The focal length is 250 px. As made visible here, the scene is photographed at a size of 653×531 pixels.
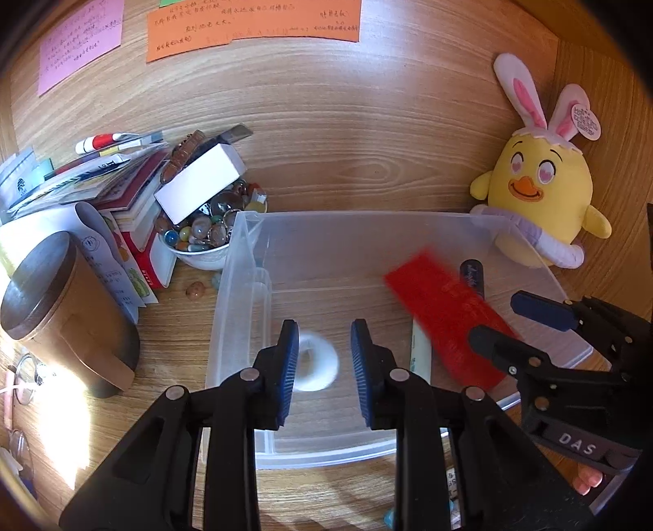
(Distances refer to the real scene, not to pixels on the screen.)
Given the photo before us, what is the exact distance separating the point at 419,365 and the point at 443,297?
0.057 m

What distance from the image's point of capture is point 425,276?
201 millimetres

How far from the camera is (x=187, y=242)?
0.639 feet

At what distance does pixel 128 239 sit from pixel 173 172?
68 mm

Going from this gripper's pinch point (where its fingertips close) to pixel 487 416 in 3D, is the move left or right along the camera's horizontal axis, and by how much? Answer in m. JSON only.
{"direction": "right", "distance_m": 0.048}

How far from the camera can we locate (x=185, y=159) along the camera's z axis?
6.33 inches

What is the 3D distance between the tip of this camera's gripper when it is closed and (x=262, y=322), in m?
0.084

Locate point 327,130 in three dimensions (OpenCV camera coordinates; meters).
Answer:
(0.001, -0.141, 0.239)

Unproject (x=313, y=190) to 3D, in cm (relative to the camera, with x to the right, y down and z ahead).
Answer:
(-1.5, -8.7, 28.5)

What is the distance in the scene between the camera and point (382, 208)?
0.321 meters

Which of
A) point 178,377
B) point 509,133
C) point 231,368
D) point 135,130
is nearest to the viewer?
point 231,368

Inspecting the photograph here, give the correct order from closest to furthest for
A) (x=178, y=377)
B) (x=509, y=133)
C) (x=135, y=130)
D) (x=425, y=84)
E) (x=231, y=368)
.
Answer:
(x=231, y=368) → (x=178, y=377) → (x=135, y=130) → (x=425, y=84) → (x=509, y=133)

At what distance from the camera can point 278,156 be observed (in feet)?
0.816

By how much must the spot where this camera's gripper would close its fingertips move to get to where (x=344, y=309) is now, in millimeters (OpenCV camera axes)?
(16, 4, 84)

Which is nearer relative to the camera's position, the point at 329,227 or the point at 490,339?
the point at 490,339

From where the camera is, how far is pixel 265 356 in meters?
0.089

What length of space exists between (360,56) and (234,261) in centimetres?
22.6

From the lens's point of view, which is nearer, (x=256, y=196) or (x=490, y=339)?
(x=490, y=339)

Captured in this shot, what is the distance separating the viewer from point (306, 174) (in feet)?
0.885

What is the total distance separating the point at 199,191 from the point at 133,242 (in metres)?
0.071

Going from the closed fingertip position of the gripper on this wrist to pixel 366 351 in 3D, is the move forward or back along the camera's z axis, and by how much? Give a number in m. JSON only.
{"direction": "back", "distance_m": 0.037}

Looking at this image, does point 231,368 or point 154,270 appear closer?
point 231,368

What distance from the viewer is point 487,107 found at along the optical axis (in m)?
0.229

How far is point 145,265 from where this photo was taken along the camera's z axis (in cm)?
17.9

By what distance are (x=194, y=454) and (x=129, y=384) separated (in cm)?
10.7

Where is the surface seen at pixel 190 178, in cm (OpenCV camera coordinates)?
(-10.9, -6.9, 17.2)

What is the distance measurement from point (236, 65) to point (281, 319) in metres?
0.241
